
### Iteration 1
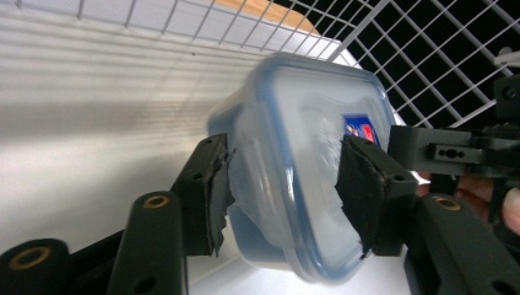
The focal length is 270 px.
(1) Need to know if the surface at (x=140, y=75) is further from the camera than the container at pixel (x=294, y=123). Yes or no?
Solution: yes
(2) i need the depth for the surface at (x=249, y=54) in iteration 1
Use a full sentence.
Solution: Looking through the camera, the surface at (x=249, y=54) in iteration 1 is about 9.6 in away.
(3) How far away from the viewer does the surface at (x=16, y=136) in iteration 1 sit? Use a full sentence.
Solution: The z-distance from the camera to the surface at (x=16, y=136) in iteration 1 is 4.1 in.

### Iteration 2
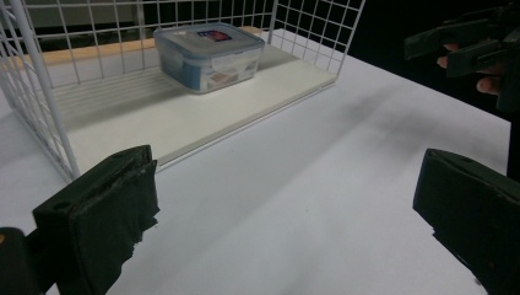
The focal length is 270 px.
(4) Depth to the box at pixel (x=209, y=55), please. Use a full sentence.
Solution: The estimated depth of the box at pixel (x=209, y=55) from the camera is 11.4 in.
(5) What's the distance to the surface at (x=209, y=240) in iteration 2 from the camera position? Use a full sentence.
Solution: The distance from the camera to the surface at (x=209, y=240) in iteration 2 is 7.6 in.
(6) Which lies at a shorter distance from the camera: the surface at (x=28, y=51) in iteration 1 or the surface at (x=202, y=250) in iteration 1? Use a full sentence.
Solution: Measured from the camera, the closer of the surface at (x=28, y=51) in iteration 1 and the surface at (x=202, y=250) in iteration 1 is the surface at (x=202, y=250) in iteration 1.
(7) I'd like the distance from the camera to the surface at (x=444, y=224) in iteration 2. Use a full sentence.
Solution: The distance between the camera and the surface at (x=444, y=224) in iteration 2 comes out to 3.1 in.
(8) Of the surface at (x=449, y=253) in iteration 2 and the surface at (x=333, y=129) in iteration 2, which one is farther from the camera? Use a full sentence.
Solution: For the surface at (x=333, y=129) in iteration 2 versus the surface at (x=449, y=253) in iteration 2, the deeper object is the surface at (x=333, y=129) in iteration 2.
